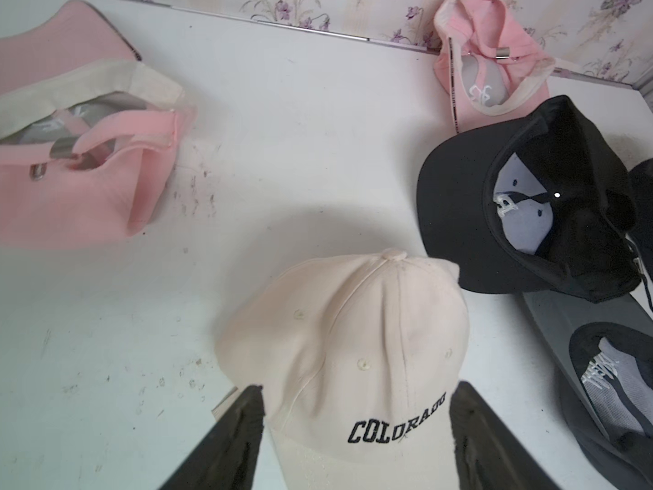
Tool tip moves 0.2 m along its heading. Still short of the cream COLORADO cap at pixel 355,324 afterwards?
no
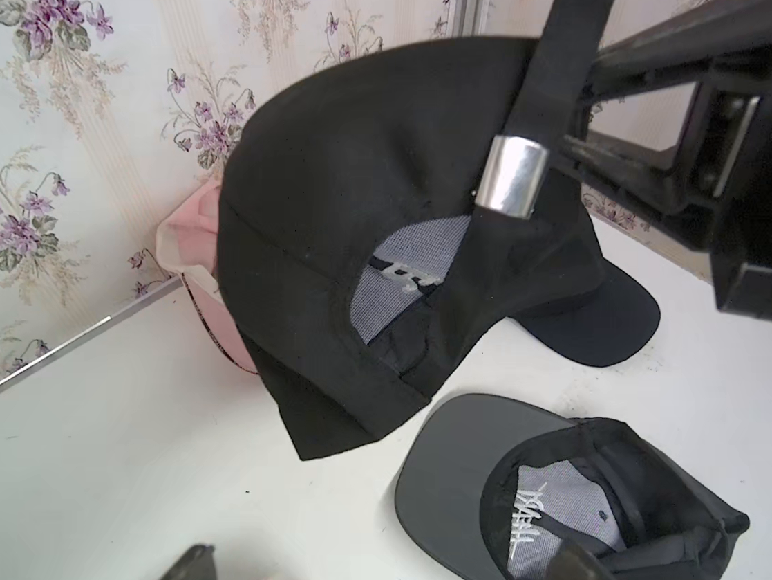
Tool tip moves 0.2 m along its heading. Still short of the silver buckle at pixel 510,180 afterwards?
no
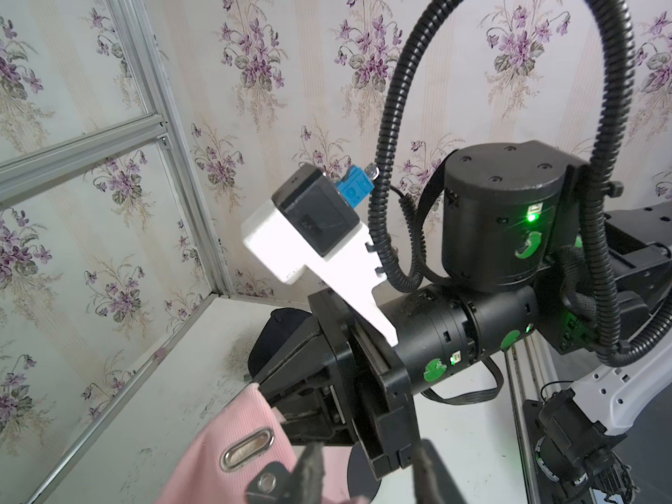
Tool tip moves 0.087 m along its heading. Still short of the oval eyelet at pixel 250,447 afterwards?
no
